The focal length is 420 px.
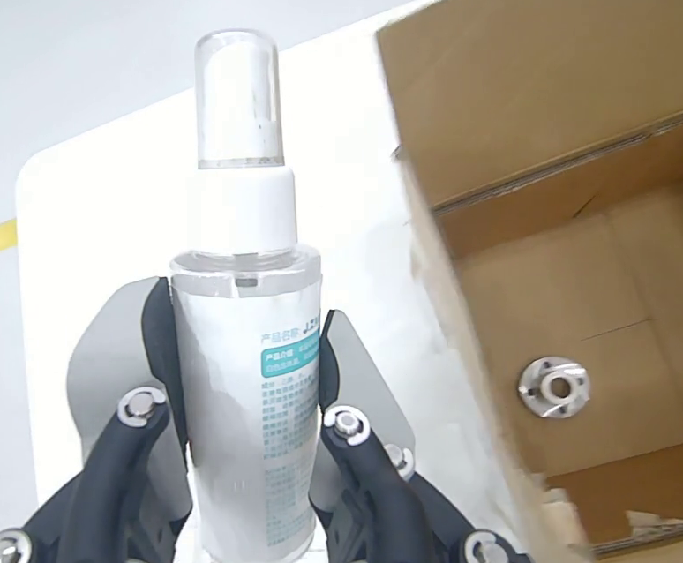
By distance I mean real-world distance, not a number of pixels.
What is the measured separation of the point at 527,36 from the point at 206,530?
11.06 inches

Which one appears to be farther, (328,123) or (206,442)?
(328,123)

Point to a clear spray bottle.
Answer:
(248, 381)

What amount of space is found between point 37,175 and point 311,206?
1.333 feet

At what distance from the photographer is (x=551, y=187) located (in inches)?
13.49

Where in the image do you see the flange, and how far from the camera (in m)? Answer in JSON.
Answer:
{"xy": [551, 386], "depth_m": 0.416}

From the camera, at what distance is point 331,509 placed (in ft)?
0.287

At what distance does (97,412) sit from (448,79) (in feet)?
0.822

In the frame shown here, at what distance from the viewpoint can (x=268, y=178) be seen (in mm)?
97

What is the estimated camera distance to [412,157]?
285 millimetres

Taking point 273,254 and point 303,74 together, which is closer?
point 273,254

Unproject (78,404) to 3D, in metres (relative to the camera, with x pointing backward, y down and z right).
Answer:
(-0.084, 0.028, -0.059)

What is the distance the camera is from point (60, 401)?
1.531ft

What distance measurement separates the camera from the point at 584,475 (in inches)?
15.42

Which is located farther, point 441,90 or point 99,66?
point 99,66

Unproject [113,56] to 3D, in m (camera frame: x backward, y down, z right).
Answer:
(-1.249, -0.718, -0.705)

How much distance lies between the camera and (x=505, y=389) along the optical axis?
429mm

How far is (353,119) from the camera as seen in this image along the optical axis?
0.472 meters
